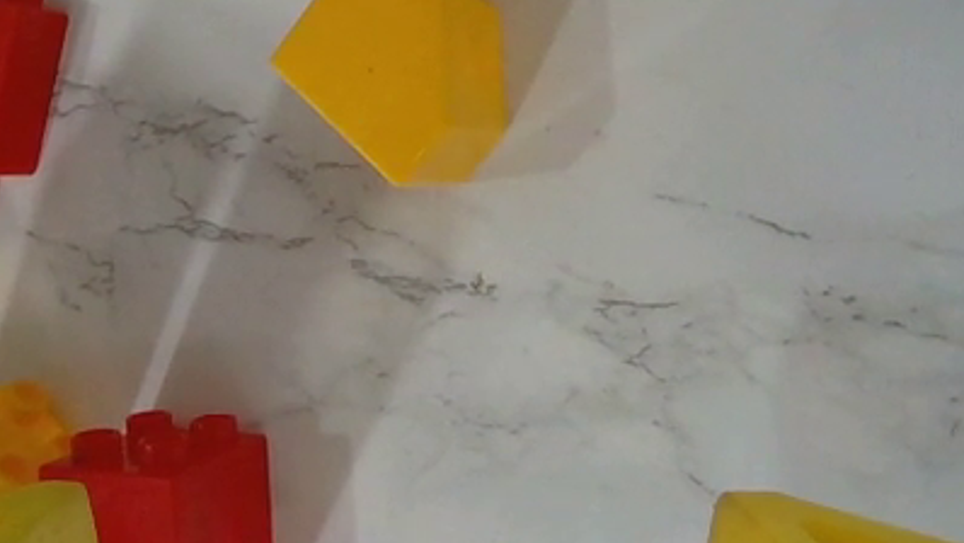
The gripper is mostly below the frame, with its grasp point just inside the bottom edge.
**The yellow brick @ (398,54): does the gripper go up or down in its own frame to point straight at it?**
up

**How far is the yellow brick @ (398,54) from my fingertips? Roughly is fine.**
3in

